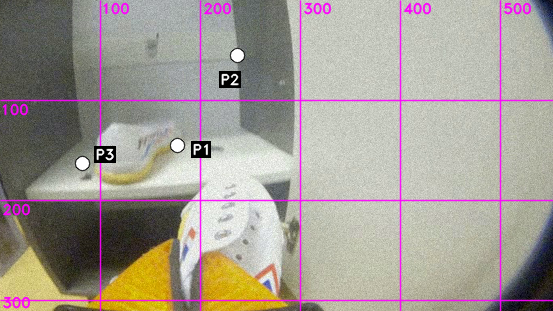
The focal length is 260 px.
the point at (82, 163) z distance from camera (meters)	0.295
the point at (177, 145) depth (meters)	0.389
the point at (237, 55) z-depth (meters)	0.492
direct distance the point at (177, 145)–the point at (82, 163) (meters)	0.151
